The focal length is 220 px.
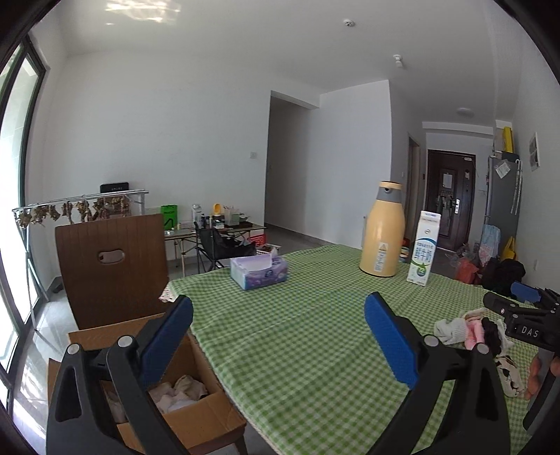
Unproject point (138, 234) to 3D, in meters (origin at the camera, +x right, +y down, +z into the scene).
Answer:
(-0.442, -0.005, 0.576)

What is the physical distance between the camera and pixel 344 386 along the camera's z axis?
254mm

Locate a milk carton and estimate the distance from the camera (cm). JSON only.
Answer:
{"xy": [424, 247], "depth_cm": 56.5}

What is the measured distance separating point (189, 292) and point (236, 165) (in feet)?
8.047

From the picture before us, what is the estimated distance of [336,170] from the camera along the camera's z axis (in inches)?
128.47

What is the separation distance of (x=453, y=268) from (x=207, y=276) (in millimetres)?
3730

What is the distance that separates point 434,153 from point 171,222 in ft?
17.115

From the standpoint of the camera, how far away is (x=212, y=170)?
248.7 cm

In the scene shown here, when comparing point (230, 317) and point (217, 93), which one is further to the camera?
point (217, 93)

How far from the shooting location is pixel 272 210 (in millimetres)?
4612

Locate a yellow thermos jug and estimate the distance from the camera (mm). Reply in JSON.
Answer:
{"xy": [382, 231], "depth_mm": 636}

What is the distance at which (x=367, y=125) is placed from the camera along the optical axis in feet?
8.855

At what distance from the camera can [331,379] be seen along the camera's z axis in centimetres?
27.0

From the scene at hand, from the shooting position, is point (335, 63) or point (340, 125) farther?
point (340, 125)

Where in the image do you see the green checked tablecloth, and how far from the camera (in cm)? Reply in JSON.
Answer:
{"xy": [298, 350], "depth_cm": 33.8}

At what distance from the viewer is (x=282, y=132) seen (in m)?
4.052

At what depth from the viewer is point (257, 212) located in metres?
3.073

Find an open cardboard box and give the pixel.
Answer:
(196, 417)

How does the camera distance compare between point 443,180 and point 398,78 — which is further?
point 443,180

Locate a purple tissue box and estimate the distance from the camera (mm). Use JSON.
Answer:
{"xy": [259, 272], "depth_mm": 550}

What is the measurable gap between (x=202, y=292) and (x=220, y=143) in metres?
2.412

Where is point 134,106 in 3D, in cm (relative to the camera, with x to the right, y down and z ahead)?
(-158.2, -141.6, 164.8)
